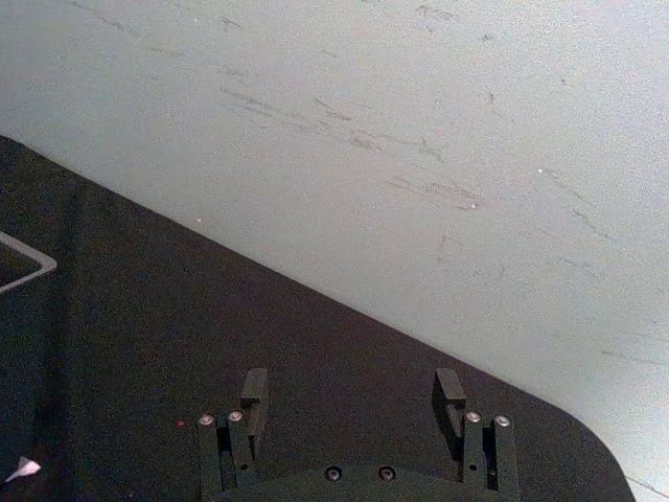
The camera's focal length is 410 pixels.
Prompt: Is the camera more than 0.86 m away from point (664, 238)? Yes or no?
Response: no

